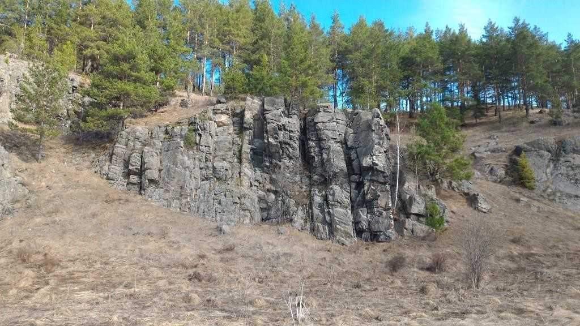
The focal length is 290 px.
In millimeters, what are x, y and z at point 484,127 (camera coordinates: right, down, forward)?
(29862, -5433, 44844)

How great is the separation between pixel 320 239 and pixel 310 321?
12.9 meters

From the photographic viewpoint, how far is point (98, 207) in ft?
68.0

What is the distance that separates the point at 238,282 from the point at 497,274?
16.1 metres

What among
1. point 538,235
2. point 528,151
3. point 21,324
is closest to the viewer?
point 21,324

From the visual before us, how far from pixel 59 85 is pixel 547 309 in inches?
1418

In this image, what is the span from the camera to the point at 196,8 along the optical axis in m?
46.8

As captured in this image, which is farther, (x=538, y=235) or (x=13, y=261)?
(x=538, y=235)

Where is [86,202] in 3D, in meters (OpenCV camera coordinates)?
(-14.52, 2.85, 20.83)

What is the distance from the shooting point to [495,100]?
4788 centimetres

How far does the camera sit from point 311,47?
131ft

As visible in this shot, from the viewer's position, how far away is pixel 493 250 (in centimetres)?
1952

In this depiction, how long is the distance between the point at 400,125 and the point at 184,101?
29.4 metres

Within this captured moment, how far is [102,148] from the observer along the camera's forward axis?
2680 centimetres

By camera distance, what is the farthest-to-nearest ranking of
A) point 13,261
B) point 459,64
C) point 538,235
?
point 459,64 → point 538,235 → point 13,261

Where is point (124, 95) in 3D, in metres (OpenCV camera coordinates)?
(-15.71, -6.39, 27.80)

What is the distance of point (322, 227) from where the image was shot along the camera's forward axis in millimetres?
23406

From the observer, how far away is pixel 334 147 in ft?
85.7

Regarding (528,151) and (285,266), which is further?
(528,151)

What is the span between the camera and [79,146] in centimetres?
2702

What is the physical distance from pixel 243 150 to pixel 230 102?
747 cm

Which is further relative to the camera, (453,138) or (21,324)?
(453,138)

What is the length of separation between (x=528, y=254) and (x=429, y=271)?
8.81 metres
